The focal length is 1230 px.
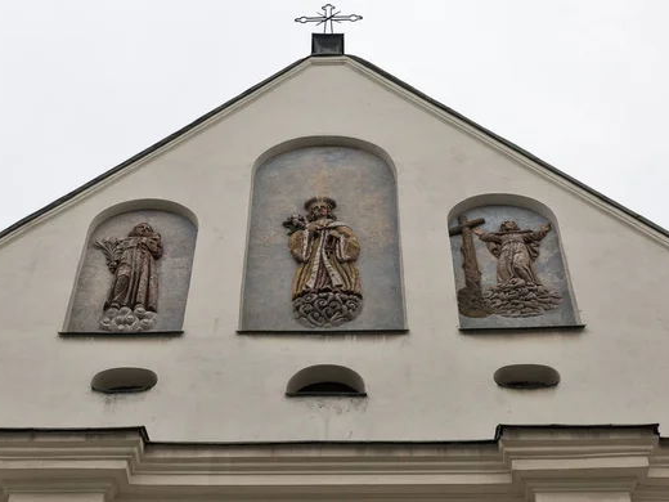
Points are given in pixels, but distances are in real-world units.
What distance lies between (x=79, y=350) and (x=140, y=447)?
4.90 feet

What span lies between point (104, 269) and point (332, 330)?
7.03 feet

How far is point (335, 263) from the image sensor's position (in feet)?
34.0

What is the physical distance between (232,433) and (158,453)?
651mm

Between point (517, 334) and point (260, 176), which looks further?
point (260, 176)

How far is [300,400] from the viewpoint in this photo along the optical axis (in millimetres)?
9183

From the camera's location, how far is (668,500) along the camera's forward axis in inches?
331

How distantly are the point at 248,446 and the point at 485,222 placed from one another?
138 inches

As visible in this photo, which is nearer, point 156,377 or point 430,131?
point 156,377

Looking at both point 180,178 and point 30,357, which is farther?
point 180,178

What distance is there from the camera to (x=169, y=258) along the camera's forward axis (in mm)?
10648

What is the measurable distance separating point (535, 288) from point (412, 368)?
145 centimetres

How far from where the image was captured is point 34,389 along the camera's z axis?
9.31 meters

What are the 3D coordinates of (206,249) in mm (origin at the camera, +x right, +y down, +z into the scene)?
(-1091, -16, 10496)

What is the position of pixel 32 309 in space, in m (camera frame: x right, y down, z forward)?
(-2.44, 0.47, 9.98)

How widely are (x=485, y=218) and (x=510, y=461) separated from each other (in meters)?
3.16

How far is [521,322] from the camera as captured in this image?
32.4 ft

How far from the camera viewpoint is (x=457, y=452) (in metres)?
8.44

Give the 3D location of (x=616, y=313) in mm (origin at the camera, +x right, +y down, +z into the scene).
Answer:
(2256, 499, 9805)

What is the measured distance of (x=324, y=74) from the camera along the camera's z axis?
41.7 ft

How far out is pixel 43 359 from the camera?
9.52 m
